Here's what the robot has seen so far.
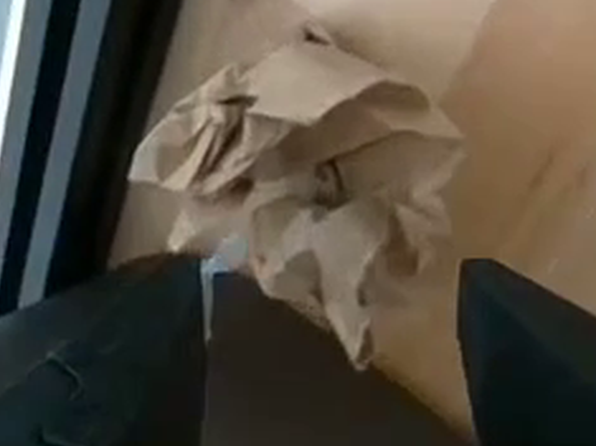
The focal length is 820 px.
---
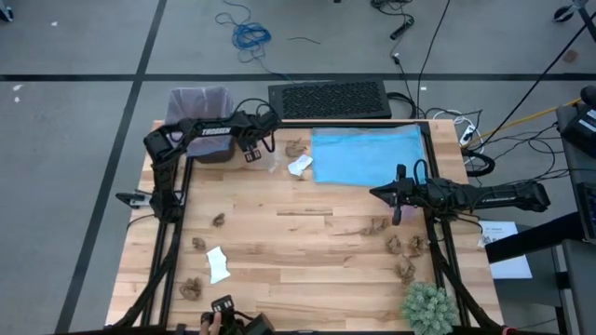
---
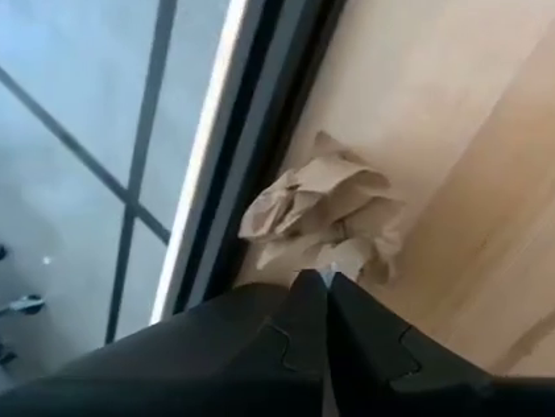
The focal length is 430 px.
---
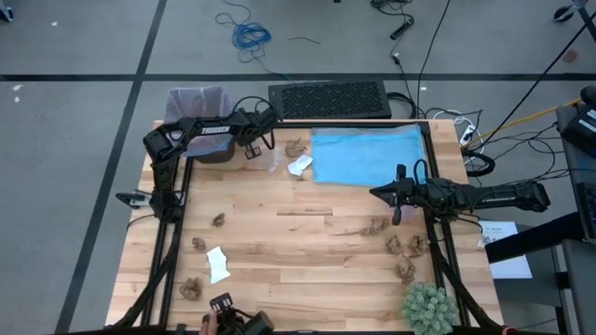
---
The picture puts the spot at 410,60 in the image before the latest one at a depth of 11.6 cm.
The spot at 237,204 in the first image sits 12.8 cm from the camera.
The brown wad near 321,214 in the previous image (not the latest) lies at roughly 13.0 cm from the camera.
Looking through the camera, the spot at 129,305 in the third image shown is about 194.1 cm away.
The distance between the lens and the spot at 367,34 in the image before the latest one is 12.2 cm.
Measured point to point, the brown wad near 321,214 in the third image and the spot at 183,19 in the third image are 124.6 cm apart.
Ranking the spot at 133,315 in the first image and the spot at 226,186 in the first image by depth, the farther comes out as the spot at 226,186 in the first image.
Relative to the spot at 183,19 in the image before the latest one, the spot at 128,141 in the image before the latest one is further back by 34.4 cm.
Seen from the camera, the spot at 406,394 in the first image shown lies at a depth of 16.3 cm.
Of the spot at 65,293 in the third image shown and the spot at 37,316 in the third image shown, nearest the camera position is the spot at 65,293 in the third image shown.
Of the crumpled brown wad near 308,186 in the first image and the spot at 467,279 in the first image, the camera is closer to the spot at 467,279 in the first image.
